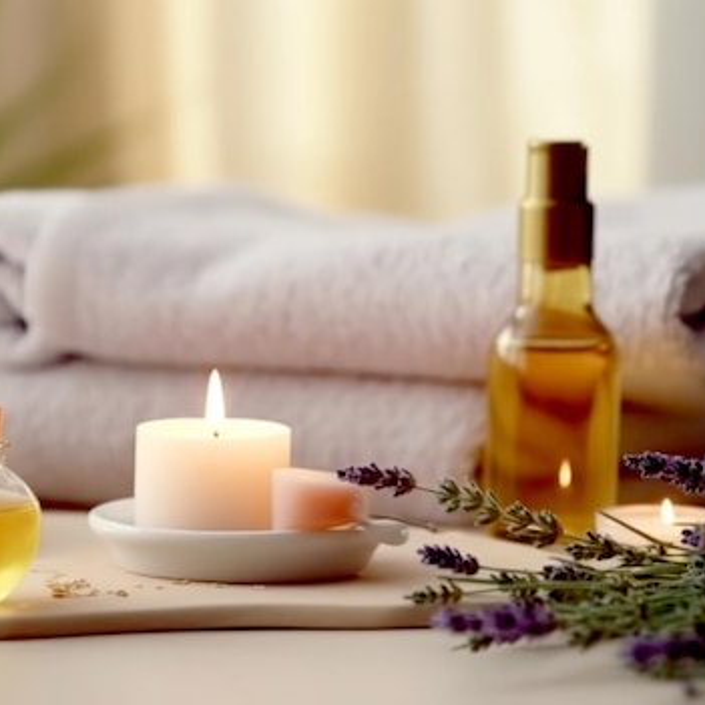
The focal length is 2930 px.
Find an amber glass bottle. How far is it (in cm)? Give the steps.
Position in the image: (555, 358)
Edge pixels: (555, 145), (563, 523)
Apparent size = √((563 − 555)² + (523 − 145)²) = 378 px
Physical size ≈ 14.7 cm
Depth = focal length × physical size / apparent size = 2930 × 14.7 / 378 = 113.9 cm
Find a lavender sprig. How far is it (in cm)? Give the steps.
Position in the image: (464, 503)
Edge pixels: (336, 471), (563, 533)
Apparent size = √((563 − 336)² + (533 − 471)²) = 235 px
Physical size ≈ 7.8 cm
Depth = focal length × physical size / apparent size = 2930 × 7.8 / 235 = 97.3 cm
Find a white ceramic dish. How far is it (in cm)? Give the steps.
Position in the image: (242, 551)
Edge pixels: (93, 531), (402, 543)
Apparent size = √((402 − 93)² + (543 − 531)²) = 309 px
Physical size ≈ 11.0 cm
Depth = focal length × physical size / apparent size = 2930 × 11.0 / 309 = 104.3 cm
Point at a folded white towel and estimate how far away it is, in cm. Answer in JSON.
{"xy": [352, 276], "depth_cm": 124.1}
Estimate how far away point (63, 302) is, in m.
1.282
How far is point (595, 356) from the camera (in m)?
1.141
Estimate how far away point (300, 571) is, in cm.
104.4
